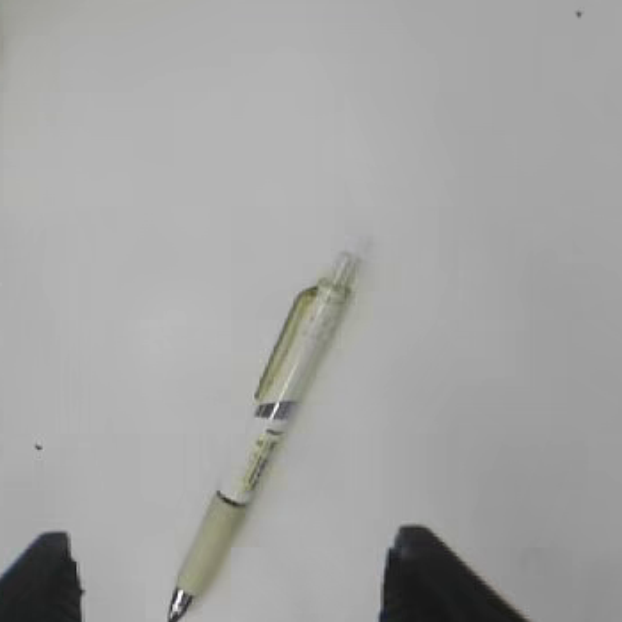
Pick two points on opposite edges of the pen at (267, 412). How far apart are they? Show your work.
True size ≈ 14.6 cm
Endpoints: (167, 618), (346, 253)
Size in the image = √((346 − 167)² + (618 − 253)²) = 407 px
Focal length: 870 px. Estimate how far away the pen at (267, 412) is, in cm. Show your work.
Depth = focal length × true size / size in the image = 870 × 14.6 / 407 = 31.2 cm
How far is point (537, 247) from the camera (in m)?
0.271
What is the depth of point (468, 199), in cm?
27.7
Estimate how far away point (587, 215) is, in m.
0.265
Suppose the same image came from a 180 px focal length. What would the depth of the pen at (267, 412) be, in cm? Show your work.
Depth = focal length × true size / size in the image = 180 × 14.6 / 407 = 6.5 cm
